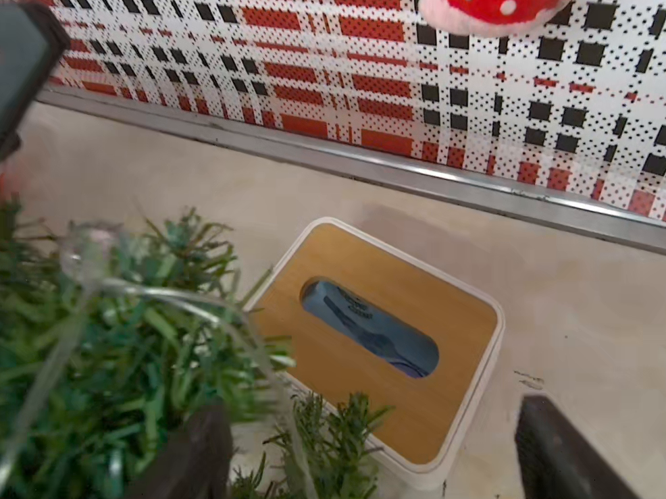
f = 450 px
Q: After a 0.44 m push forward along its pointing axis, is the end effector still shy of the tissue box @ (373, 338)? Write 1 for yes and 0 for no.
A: 0
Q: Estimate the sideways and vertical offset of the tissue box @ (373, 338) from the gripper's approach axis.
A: 0.003 m right, then 0.155 m down
